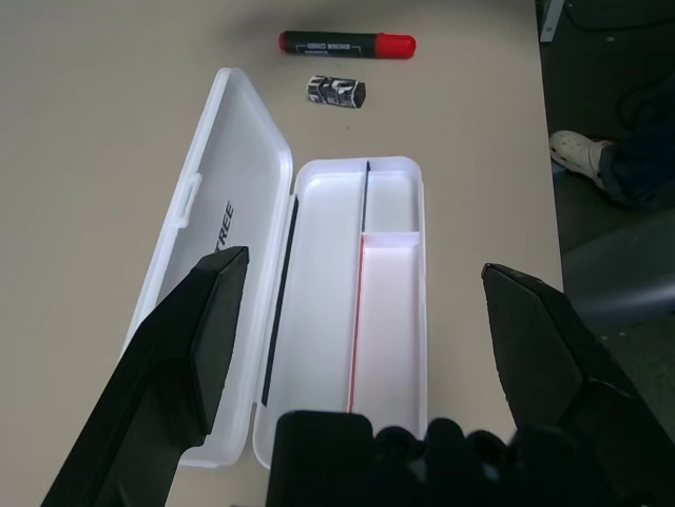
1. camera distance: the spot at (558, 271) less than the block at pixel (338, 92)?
yes
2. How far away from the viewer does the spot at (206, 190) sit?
8.1 inches from the camera.
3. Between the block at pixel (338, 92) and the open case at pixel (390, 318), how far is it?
Straight line: 7.5 inches.
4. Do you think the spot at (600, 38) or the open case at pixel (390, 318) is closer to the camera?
The nearer one is the open case at pixel (390, 318).
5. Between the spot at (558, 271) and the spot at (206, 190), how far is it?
approx 7.8 inches
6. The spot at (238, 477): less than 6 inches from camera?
no
